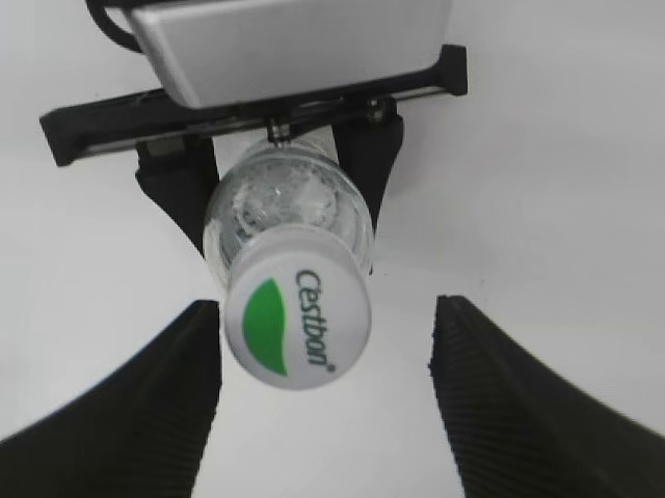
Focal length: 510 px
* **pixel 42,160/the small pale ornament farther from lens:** No small pale ornament visible
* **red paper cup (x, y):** Not found
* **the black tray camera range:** Black tray not found
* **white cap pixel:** 296,319
